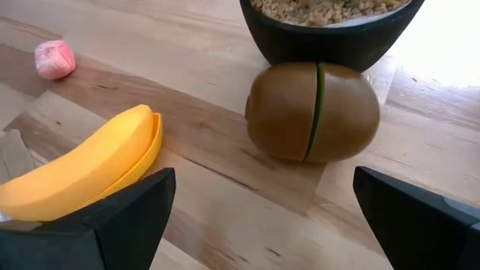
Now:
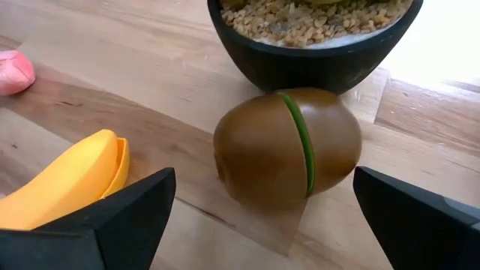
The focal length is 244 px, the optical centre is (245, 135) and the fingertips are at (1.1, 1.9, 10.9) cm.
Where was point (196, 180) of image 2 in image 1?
[221, 151]
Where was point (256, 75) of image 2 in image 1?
[280, 54]
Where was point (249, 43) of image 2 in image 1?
[276, 23]
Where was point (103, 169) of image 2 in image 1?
[141, 137]
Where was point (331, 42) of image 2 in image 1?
[348, 22]
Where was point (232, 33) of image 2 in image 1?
[260, 15]
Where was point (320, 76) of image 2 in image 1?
[338, 54]
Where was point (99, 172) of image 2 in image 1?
[138, 139]
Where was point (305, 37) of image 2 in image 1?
[326, 17]
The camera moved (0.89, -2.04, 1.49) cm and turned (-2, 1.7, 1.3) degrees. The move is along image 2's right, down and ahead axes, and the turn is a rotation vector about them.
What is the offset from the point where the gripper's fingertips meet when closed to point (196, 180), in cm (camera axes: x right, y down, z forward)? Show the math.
Same point in image 1: (221, 151)
Lens distortion: small
Without the rotation = (221, 151) rotated by (2, -1.7, -1.3) degrees = (214, 143)
Disparity in y = 143 − 180 = -37 px
Pixels from centre = 143 − 135 = 8 px
Depth = (focal length × move down − pixels from centre × move ahead) / disparity = (244 × (-2.04) − 8 × 1.49) / (-37) = (-497.76 − 11.92) / (-37) = -509.68 / (-37) = 13.8 cm
Right of the camera = (x − centre x) × depth / focal length = (196 − 245) × 13.8 / 244 = -2.8 cm
Down from the camera = (y − centre y) × depth / focal length = (180 − 135) × 13.8 / 244 = 2.5 cm
From the fingertips = (right, down, depth) − fingertips = (-2.8, 2.5, 13.8) − (1.1, 1.9, 10.9) = (-3.9, 0.6, 2.9) cm
Between the fingers? no
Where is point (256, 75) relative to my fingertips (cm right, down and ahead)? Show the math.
Same point in image 1: (280, 54)
Lens distortion: small
Without the rotation = (280, 54) rotated by (2, -1.7, -1.3) degrees = (271, 44)
Disparity in y = 44 − 75 = -31 px
Pixels from centre = 44 − 135 = -91 px
Depth = (focal length × move down − pixels from centre × move ahead) / disparity = (244 × (-2.04) − (-91) × 1.49) / (-31) = (-497.76 − (-135.59)) / (-31) = -362.17 / (-31) = 11.7 cm
Right of the camera = (x − centre x) × depth / focal length = (256 − 245) × 11.7 / 244 = 0.5 cm
Down from the camera = (y − centre y) × depth / focal length = (75 − 135) × 11.7 / 244 = -2.9 cm
From the fingertips = (right, down, depth) − fingertips = (0.5, -2.9, 11.7) − (1.1, 1.9, 10.9) = (-0.6, -4.8, 0.8) cm
Between the fingers? no
